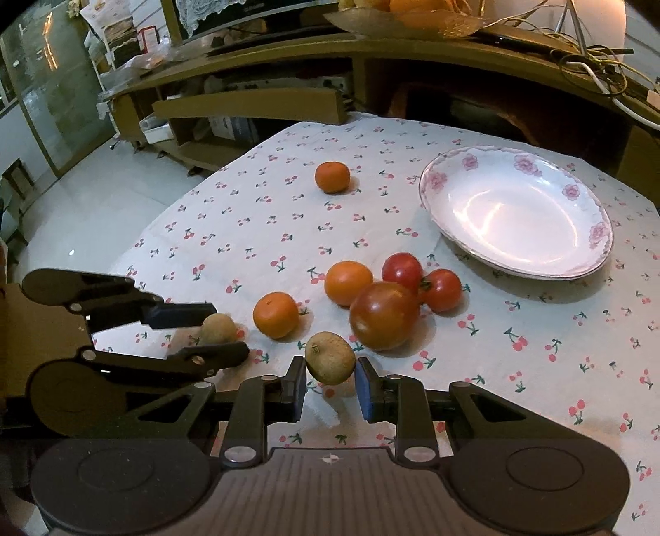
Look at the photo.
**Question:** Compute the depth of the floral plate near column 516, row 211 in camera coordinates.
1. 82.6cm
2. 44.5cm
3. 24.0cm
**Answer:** 3

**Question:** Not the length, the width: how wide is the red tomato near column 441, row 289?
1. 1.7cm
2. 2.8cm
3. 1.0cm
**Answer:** 2

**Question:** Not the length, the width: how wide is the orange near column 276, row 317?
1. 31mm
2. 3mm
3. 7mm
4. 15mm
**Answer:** 1

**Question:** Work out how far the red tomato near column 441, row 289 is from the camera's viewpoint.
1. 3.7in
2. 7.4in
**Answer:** 2

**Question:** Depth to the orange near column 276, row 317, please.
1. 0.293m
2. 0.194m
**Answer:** 2

